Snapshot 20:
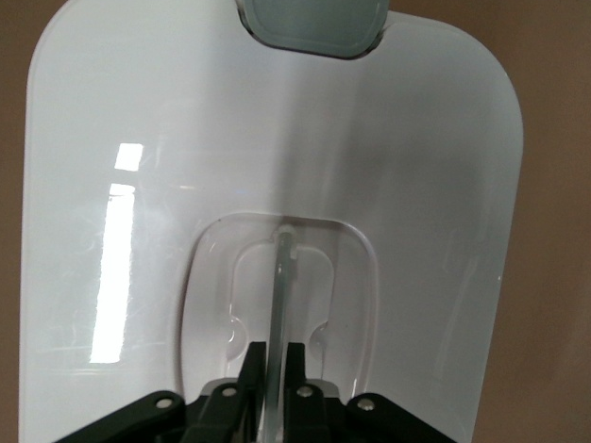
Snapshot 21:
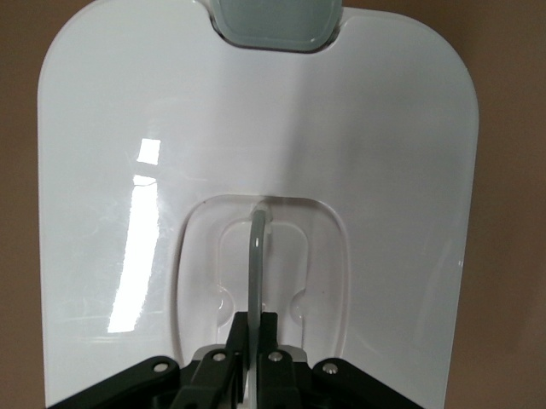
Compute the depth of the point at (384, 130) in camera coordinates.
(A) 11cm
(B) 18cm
B
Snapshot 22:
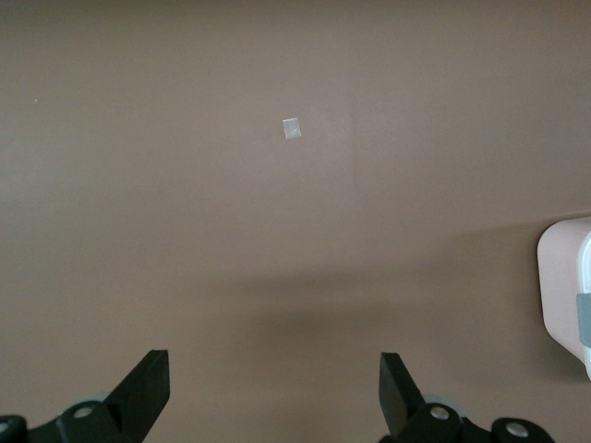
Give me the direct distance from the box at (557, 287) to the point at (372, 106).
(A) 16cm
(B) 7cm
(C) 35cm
C
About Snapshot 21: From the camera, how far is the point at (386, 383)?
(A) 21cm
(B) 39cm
A
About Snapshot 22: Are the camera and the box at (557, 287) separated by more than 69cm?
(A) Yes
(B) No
B
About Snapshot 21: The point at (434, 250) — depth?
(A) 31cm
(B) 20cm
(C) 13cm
B
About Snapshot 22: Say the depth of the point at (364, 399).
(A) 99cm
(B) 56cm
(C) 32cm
B
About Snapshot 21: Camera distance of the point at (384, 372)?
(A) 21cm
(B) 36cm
A
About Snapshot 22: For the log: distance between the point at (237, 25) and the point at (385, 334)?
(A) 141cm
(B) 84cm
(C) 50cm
C
